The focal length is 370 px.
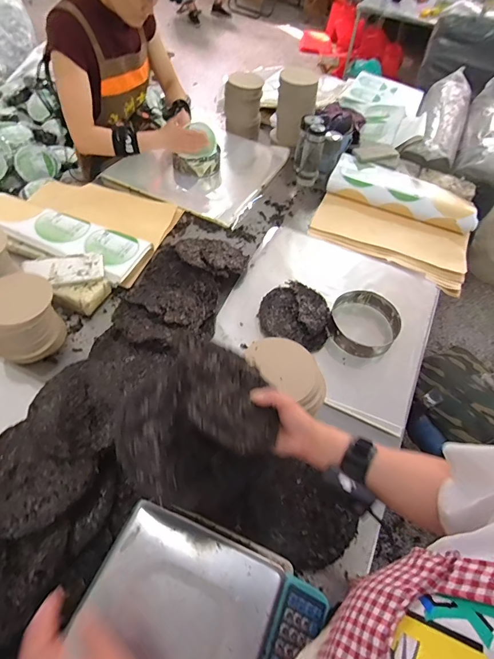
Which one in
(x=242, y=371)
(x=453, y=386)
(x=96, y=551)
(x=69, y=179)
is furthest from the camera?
(x=69, y=179)

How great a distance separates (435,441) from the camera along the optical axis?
1.02 meters

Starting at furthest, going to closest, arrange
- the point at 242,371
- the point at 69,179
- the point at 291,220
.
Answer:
the point at 69,179, the point at 291,220, the point at 242,371

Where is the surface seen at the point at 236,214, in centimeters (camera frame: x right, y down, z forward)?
(-3.2, -37.0, 117.6)

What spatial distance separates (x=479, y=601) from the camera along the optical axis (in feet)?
0.73

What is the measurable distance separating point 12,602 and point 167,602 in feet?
0.72

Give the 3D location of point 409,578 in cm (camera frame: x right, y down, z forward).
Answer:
(12.1, 18.5, 27.4)

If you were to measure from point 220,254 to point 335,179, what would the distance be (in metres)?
0.56

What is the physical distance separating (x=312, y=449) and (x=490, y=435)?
71.9 centimetres

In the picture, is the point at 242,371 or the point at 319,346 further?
the point at 319,346

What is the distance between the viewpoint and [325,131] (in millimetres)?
1167

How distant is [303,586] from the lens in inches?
20.64

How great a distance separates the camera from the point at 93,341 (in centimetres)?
86.6

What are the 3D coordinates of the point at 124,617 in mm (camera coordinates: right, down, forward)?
(-170, 398, 507)

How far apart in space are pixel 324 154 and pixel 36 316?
3.437 feet

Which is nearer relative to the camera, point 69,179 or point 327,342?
point 327,342

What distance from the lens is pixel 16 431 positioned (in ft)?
2.13

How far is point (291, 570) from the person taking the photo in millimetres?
588

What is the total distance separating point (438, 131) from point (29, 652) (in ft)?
5.66

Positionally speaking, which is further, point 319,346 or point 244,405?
point 319,346

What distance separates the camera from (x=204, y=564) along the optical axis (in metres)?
0.49

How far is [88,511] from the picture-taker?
0.61 m

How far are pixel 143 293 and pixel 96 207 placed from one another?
0.51 metres
